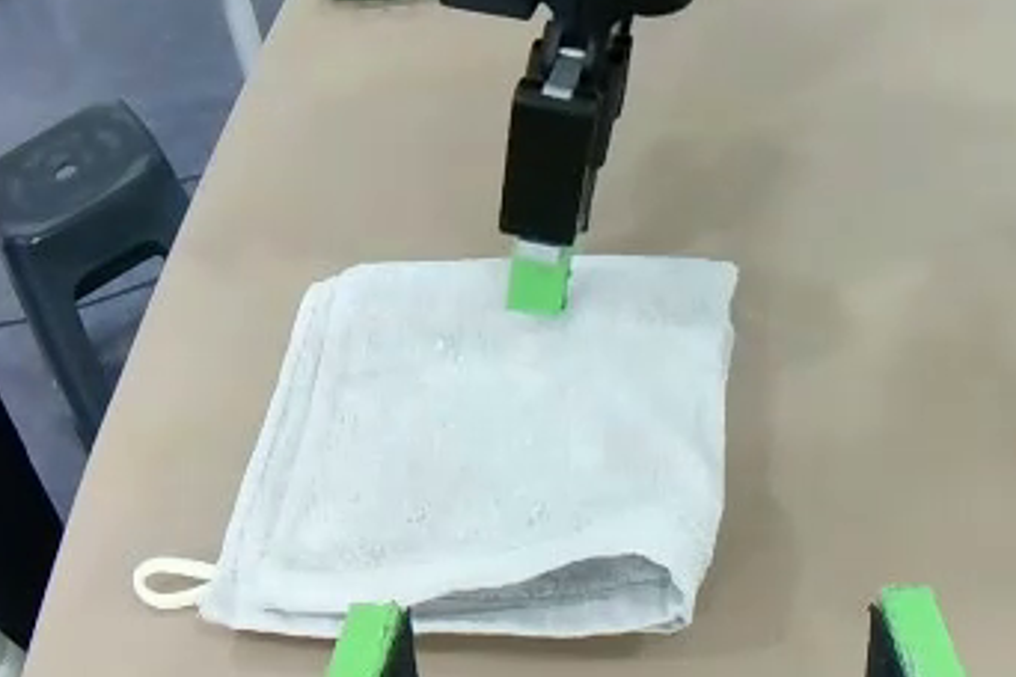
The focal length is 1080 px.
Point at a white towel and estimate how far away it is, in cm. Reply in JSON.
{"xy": [488, 467], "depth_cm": 41.7}
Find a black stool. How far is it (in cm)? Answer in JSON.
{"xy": [87, 200], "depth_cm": 130.1}
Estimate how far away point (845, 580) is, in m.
0.38
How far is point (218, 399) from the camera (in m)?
0.45
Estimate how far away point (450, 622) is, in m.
0.37
